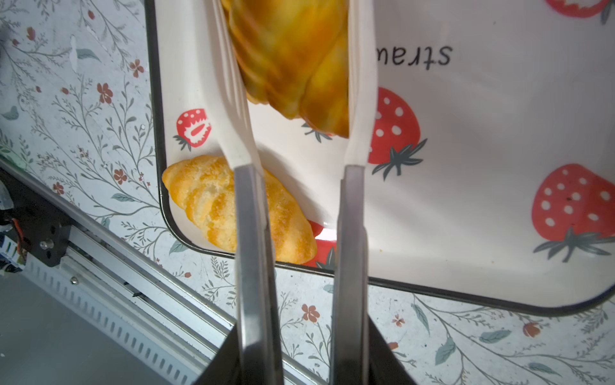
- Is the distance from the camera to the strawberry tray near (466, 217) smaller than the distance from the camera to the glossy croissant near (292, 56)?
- nope
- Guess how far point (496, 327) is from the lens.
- roughly 0.177 m
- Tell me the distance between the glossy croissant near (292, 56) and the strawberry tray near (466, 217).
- roughly 0.164 m
